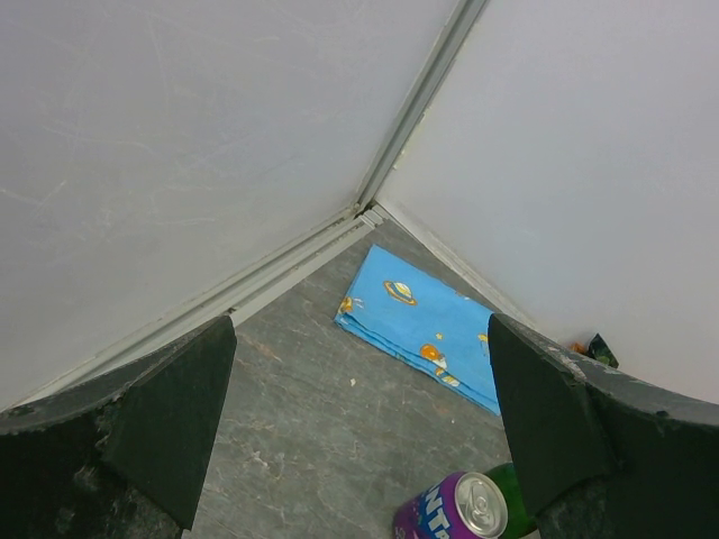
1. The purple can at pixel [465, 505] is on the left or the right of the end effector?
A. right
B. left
A
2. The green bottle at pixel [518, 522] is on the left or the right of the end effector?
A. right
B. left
A
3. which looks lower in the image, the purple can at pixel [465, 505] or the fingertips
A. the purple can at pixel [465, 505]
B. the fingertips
A
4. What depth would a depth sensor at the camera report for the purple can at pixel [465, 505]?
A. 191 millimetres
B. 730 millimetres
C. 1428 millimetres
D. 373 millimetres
D
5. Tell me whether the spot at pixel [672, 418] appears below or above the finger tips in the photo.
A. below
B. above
A
